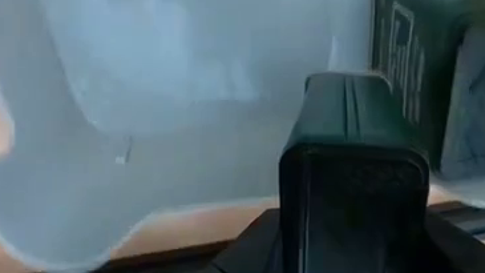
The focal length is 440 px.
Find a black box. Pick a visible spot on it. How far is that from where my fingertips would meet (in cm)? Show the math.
Where the fingertips would meet: pixel (346, 221), depth ≈ 10.9 cm
Black box: pixel (351, 221), depth ≈ 8.7 cm
Forward = object depth − fingertip depth = 8.7 − 10.9 = -2.2 cm
Right of the fingertips ≈ -0.1 cm
Down from the fingertips ≈ -0.4 cm
Straight-line distance = √(forward² + right² + down²) = √((-2.2)² + (-0.1)² + (-0.4)²) = 2.2 cm
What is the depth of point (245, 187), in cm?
19.9
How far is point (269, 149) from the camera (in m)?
0.22
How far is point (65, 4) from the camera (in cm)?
17.9
